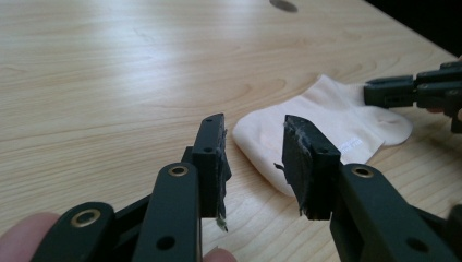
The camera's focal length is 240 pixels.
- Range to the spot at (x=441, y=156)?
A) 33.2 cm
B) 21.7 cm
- B) 21.7 cm
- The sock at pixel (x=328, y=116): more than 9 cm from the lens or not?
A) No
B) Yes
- B) Yes
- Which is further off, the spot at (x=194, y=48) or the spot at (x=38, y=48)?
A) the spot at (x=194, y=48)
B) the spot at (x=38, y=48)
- A) the spot at (x=194, y=48)
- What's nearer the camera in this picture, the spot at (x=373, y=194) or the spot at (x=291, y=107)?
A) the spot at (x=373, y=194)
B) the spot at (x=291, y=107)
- A) the spot at (x=373, y=194)
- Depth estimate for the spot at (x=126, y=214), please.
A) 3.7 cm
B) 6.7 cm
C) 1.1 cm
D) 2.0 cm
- B) 6.7 cm
